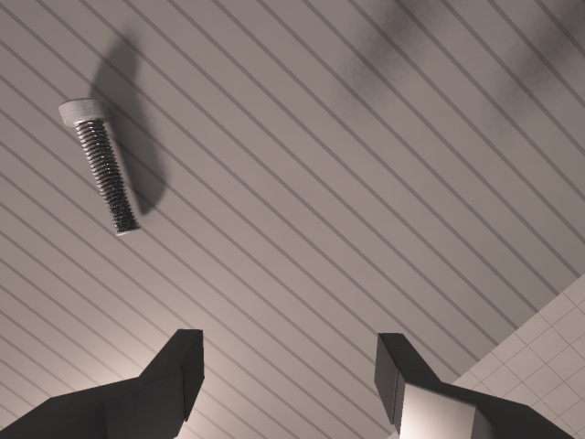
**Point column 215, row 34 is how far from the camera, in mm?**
137 mm

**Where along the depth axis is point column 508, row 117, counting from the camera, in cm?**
14.0 cm

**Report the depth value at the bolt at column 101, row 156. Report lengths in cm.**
13.6 cm

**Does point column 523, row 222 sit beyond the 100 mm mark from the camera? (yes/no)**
Yes

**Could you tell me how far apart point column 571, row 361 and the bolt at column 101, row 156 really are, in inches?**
10.6 in

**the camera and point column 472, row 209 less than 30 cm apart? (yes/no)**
Yes

